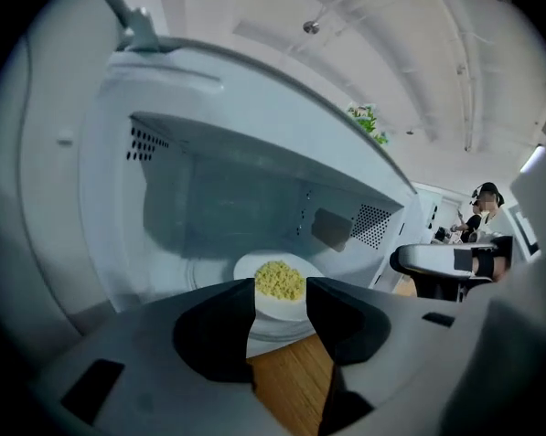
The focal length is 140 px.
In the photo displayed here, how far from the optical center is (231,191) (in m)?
0.311

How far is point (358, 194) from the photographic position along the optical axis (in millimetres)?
232

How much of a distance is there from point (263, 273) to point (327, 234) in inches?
6.53

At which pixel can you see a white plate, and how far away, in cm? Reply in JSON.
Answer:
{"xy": [288, 308], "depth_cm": 16.1}

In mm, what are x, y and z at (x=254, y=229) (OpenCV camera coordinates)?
(-49, 32, 371)

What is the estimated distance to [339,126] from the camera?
66mm

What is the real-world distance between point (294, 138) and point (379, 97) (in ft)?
14.064

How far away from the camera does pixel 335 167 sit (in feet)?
0.258

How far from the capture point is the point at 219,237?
1.047 feet

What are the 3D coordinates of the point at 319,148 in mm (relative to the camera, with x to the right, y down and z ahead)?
(26, -39, 69)

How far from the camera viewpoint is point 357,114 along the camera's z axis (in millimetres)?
234

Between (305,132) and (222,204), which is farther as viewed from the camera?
(222,204)

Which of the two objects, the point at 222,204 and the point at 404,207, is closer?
the point at 404,207

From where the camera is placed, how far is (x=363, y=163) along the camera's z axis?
87 millimetres

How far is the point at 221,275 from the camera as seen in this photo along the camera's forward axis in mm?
218

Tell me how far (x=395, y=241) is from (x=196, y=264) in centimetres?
34.7

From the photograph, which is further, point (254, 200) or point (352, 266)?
point (254, 200)

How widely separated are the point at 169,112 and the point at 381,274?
0.331 metres
